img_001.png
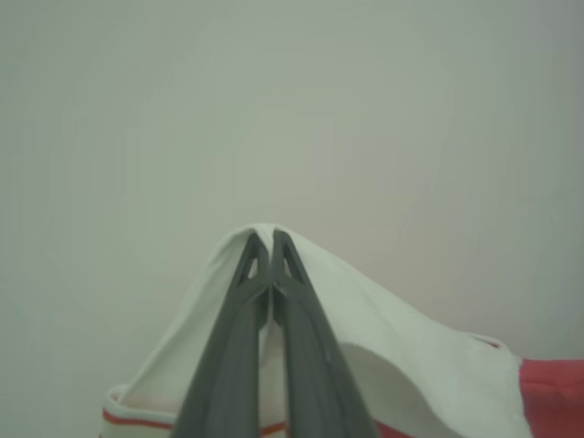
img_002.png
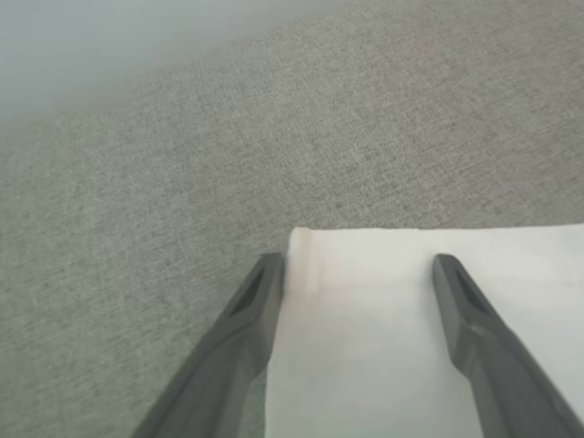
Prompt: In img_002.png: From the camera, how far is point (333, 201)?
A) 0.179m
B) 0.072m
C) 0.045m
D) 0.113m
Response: D

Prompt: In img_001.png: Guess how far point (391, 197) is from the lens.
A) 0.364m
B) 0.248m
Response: A

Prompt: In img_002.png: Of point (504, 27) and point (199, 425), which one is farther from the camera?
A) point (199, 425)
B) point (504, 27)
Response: B

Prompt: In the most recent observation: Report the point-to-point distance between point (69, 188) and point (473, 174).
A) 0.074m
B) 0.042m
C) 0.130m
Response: C

